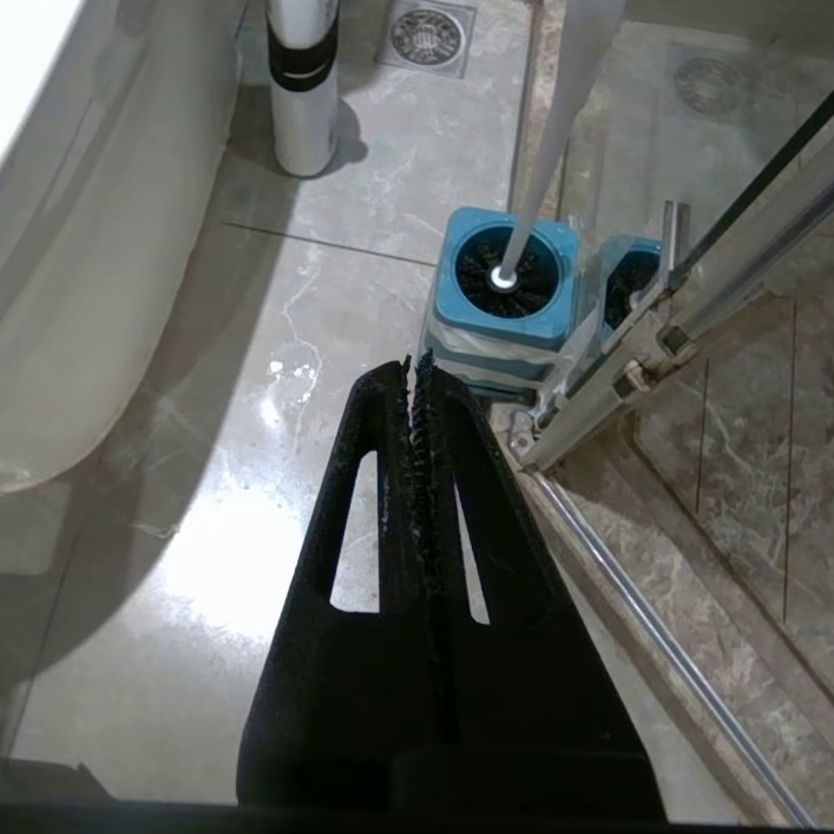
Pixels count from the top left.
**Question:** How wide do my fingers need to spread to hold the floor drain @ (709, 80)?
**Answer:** 7.9 centimeters

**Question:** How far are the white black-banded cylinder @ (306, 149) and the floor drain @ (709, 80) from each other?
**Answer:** 45.5 centimeters

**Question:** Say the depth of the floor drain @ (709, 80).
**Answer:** 81.6 centimeters

